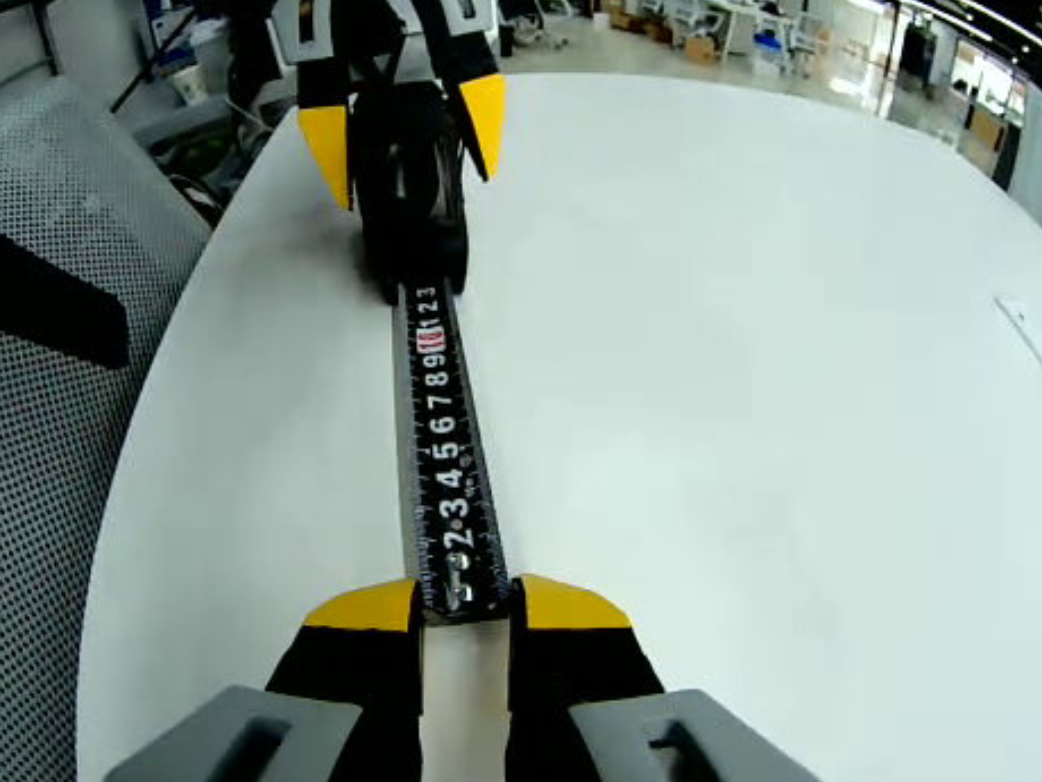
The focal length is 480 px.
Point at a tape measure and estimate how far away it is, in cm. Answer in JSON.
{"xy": [458, 565], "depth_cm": 11.8}
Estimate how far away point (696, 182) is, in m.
0.282
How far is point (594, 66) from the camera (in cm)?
298.2
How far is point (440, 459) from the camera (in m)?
0.146
